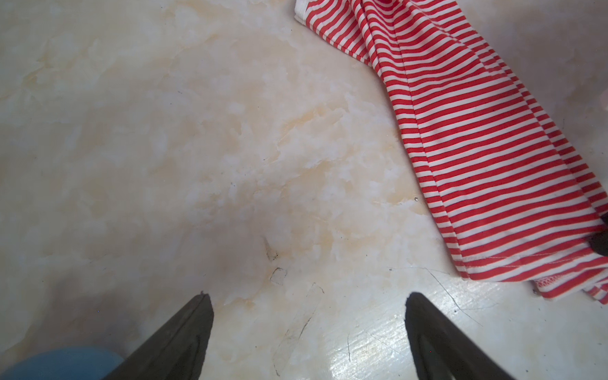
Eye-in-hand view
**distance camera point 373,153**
Approximately 22cm.

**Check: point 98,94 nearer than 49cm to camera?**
Yes.

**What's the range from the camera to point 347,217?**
Approximately 21cm.

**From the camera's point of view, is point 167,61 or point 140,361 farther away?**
Point 167,61.

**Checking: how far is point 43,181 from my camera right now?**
Approximately 21cm.

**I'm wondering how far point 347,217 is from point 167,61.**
Approximately 24cm.

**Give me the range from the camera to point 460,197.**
Approximately 21cm.

